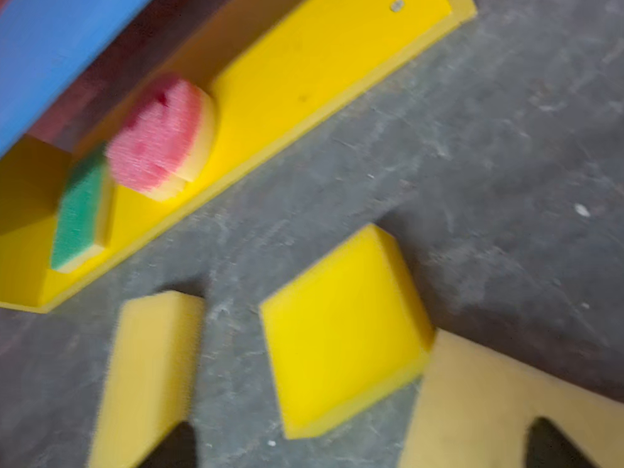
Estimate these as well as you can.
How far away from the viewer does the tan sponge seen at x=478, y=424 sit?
164 millimeters

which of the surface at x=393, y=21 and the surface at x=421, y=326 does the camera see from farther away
the surface at x=393, y=21

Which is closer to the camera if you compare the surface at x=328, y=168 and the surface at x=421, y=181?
the surface at x=421, y=181

